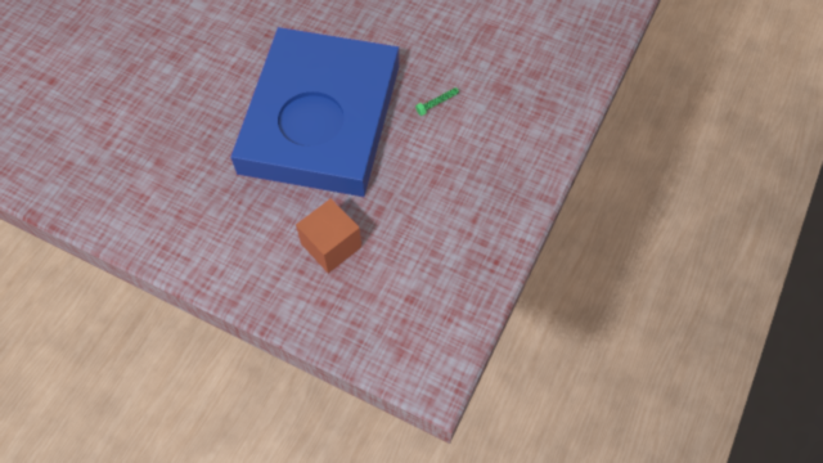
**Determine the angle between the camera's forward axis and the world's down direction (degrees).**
27°

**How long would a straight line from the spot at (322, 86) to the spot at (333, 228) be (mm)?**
107 millimeters

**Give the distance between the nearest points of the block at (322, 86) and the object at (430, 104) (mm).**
18 millimeters

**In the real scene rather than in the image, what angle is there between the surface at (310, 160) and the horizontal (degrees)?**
0°

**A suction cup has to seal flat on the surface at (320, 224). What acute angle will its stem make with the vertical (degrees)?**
0°

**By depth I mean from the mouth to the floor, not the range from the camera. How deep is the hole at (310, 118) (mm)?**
5 millimeters

